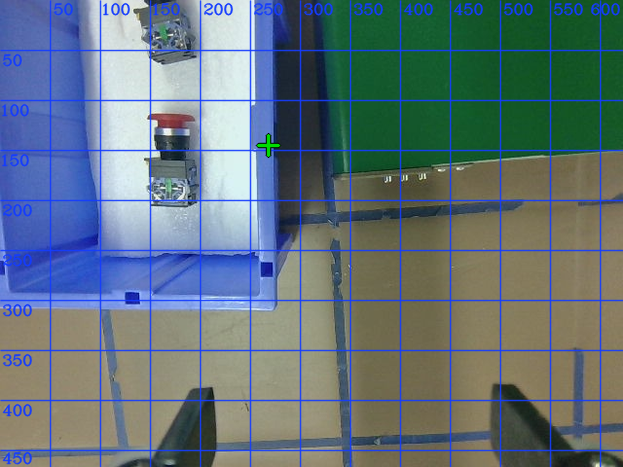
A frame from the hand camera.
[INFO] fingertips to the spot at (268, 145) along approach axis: 150mm.
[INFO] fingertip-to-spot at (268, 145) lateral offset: 44mm to the left.
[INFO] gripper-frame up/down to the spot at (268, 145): 101mm up.
